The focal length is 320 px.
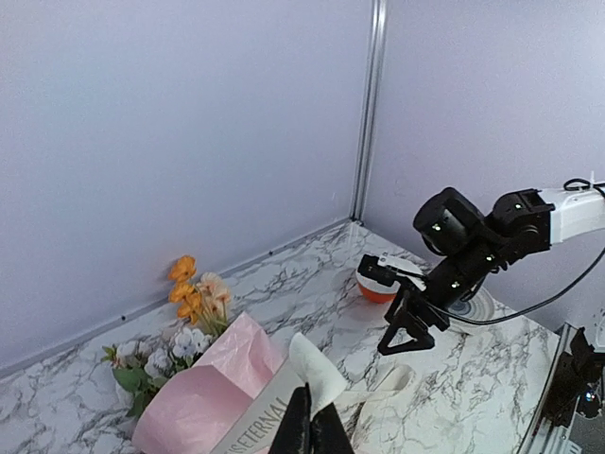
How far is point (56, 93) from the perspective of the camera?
0.364m

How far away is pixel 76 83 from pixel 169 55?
173 mm

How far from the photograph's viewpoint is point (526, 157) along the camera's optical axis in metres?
0.607

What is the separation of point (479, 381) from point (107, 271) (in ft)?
2.475

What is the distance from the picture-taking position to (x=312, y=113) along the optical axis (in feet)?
2.488

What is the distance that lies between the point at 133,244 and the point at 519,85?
897 mm

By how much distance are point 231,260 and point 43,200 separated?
1.504 ft

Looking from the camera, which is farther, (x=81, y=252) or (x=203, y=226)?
(x=203, y=226)

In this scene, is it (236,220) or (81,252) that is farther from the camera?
(236,220)

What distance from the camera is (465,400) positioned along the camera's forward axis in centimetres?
46.7

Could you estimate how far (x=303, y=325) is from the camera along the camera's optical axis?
62.4 centimetres

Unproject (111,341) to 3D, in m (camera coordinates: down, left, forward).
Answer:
(0.217, 0.395, 0.531)

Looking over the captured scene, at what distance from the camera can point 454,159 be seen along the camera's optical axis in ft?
2.486

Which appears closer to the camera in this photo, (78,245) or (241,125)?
(78,245)

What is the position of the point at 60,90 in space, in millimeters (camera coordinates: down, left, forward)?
(-227, 395, 366)

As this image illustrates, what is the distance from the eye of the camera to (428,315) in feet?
1.249

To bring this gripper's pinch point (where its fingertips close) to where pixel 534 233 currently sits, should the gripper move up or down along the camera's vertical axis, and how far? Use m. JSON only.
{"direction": "up", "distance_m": 0.053}

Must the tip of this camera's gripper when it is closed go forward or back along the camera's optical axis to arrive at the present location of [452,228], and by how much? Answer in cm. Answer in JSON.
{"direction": "forward", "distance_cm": 26.1}

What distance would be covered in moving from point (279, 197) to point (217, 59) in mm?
372

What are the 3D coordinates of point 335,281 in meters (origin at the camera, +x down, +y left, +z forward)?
(0.113, -0.063, 0.748)

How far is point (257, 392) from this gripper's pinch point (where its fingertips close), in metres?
0.403

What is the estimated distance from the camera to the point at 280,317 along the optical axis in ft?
2.096

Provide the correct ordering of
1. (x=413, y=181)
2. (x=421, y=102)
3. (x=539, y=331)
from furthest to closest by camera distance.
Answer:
(x=413, y=181) > (x=421, y=102) > (x=539, y=331)

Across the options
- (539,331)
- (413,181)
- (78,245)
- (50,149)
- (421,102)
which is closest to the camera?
(50,149)

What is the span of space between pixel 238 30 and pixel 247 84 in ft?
0.382

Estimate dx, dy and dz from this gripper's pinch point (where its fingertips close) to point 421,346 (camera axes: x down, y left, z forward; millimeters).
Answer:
(93, -145, 285)

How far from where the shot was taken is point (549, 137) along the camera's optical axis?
54.7cm
